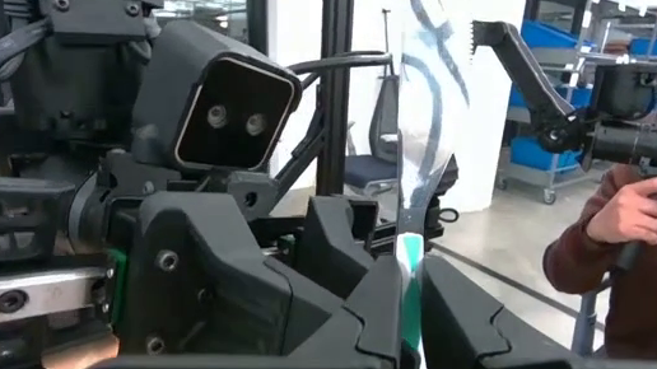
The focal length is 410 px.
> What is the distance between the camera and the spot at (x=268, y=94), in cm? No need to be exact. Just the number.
17
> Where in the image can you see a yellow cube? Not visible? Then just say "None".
None
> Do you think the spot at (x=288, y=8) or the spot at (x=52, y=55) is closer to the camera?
spot at (x=52, y=55)
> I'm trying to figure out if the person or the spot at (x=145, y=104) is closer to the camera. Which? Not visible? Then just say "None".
spot at (x=145, y=104)
